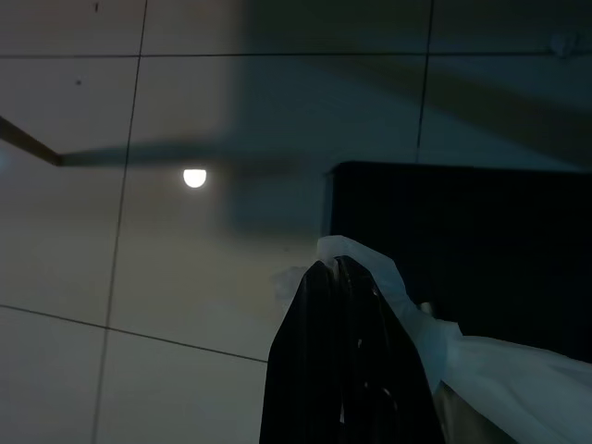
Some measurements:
Does point column 340, row 412 lie beyond 3.6 cm of the camera?
yes
Find the depth of point column 206, row 217. Reply in plain English.
The photo places point column 206, row 217 at a depth of 72.8 cm.
How far is it from point column 206, row 217 over to point column 340, row 412? Reply in plain English.
Measured point to point, point column 206, row 217 and point column 340, row 412 are 69.1 cm apart.
How far does the camera sit from point column 25, row 78? Reply in plain English.
The camera sees point column 25, row 78 at a depth of 84.9 cm.
Is distance camera to point column 416, row 89 smaller than 81 cm?
yes
